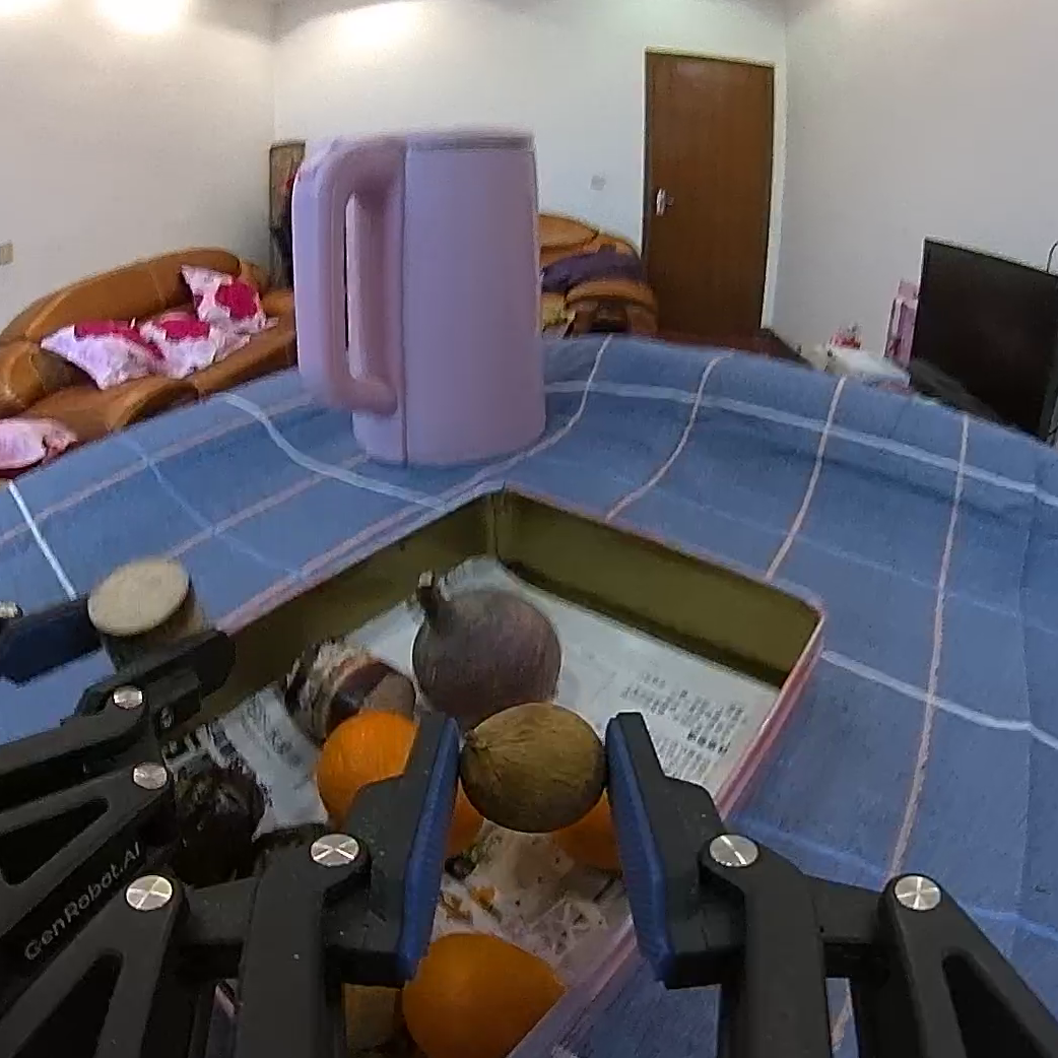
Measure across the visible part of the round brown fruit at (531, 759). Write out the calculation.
True span: about 2.5 cm
Opposite edges: (526, 703), (539, 834)
Span in pixels = sqrt((539 - 526)^2 + (834 - 703)^2) = 132 px
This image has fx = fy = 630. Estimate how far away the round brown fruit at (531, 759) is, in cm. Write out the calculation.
Depth = focal length * true span / span in pixels = 630 * 2.5 / 132 = 11.9 cm
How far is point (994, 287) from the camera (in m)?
1.193
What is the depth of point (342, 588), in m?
0.214
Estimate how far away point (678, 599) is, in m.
0.231
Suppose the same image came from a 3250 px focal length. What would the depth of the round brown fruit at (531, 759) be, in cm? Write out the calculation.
Depth = focal length * true span / span in pixels = 3250 * 2.5 / 132 = 61.6 cm
